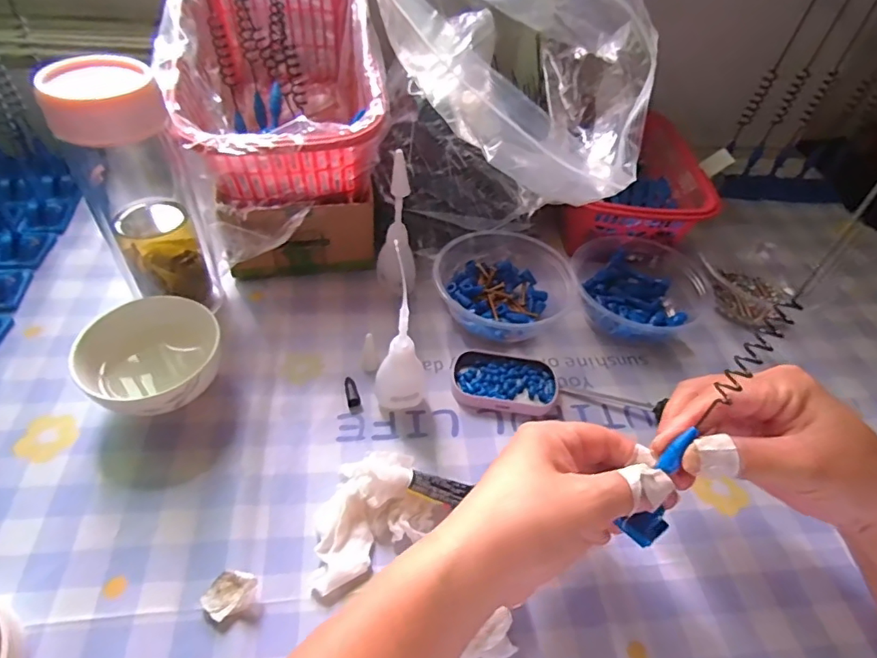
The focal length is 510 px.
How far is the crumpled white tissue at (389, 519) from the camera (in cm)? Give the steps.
Edges: (313, 594), (445, 509)
Actual span ≈ 9.6 cm
Apparent span = sqrt((445 - 313)^2 + (594 - 509)^2) = 157 px
Depth = focal length * actual span / apparent span = 510 * 9.6 / 157 = 31.2 cm
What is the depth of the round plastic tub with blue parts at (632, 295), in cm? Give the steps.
Edges: (579, 288), (709, 289)
Actual span ≈ 11.4 cm
Apparent span = sqrt((709 - 579)^2 + (289 - 288)^2) = 130 px
Depth = focal length * actual span / apparent span = 510 * 11.4 / 130 = 44.7 cm
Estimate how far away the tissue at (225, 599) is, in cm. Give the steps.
Edges: (208, 616), (256, 576)
Actual span ≈ 3.4 cm
Apparent span = sqrt((256 - 208)^2 + (616 - 576)^2) = 62 px
Depth = focal length * actual span / apparent span = 510 * 3.4 / 62 = 28.0 cm
